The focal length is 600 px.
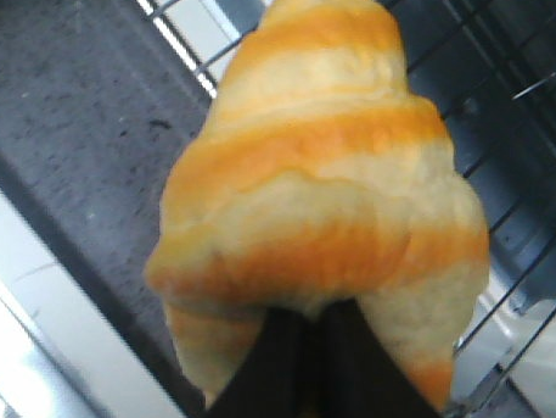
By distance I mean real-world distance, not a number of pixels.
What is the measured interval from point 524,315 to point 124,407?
0.550 ft

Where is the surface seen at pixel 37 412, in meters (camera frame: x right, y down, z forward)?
(-0.084, 0.071, 0.220)

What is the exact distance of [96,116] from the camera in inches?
10.41

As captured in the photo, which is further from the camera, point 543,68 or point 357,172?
point 543,68

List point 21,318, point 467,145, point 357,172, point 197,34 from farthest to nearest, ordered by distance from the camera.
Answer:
point 467,145 → point 197,34 → point 21,318 → point 357,172

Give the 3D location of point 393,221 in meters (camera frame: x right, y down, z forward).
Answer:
(0.023, 0.002, 0.116)

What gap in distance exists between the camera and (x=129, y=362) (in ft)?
0.755

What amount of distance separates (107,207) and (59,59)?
0.067 meters

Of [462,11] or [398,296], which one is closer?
[398,296]

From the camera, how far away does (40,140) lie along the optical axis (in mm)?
256

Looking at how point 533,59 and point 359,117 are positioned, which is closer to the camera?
point 359,117

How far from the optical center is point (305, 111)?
12.1 centimetres

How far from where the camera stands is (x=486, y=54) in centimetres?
30.4

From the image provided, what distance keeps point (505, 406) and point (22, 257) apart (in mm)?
240

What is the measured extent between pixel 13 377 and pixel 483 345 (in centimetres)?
18.8

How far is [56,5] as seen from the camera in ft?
0.869

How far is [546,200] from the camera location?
30.6 cm

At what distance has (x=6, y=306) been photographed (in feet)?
0.716

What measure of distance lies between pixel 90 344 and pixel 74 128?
9.2 centimetres

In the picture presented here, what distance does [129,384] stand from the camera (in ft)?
0.755

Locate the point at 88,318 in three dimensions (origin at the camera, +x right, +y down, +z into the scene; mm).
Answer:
(-69, 40, 227)

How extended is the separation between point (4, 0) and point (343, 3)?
18.1cm

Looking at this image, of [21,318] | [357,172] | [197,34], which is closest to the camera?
[357,172]
